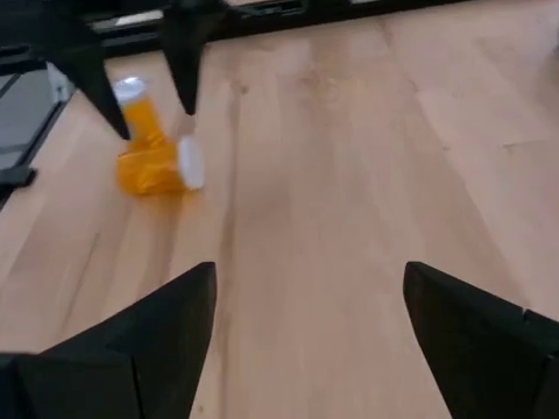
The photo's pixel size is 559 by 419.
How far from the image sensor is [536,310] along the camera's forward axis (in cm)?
22.8

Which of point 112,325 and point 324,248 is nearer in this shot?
point 112,325

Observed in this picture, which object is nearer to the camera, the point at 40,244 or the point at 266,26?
the point at 40,244

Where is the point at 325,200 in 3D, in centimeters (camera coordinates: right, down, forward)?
(3.8, -0.7, 31.1)

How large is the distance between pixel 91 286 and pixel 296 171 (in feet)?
0.629

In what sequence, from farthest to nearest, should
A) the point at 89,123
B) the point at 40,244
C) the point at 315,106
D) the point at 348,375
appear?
the point at 89,123
the point at 315,106
the point at 40,244
the point at 348,375

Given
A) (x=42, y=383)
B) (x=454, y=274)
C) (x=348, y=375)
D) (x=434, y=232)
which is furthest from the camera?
(x=434, y=232)

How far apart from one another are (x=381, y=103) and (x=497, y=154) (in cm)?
12.5

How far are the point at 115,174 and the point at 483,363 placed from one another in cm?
33.1

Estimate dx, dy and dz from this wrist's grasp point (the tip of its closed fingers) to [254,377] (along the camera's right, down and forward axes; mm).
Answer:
(-24, 81, 113)

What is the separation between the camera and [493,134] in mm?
338

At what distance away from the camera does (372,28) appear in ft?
1.684

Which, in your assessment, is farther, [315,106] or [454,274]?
[315,106]

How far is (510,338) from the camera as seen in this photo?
6.5cm

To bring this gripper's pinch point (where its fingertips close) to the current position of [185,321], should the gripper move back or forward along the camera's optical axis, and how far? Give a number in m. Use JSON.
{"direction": "back", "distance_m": 0.031}

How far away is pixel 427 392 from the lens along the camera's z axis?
0.673ft

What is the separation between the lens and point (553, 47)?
0.421m

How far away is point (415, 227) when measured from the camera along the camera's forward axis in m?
0.281

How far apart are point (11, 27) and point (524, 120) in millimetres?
394

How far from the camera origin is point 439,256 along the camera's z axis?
261mm

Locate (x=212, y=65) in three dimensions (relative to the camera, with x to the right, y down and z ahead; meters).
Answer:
(-0.090, -0.193, 0.504)

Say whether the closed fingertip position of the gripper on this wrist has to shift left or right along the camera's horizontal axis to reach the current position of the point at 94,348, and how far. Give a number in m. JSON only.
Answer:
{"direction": "left", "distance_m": 0.038}

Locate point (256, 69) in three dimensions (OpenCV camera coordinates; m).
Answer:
(-0.029, -0.178, 0.479)

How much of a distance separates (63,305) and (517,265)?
320 millimetres

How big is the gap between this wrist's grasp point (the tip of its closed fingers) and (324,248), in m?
0.172

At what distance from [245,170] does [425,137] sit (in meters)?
0.168

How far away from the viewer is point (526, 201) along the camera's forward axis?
0.283 metres
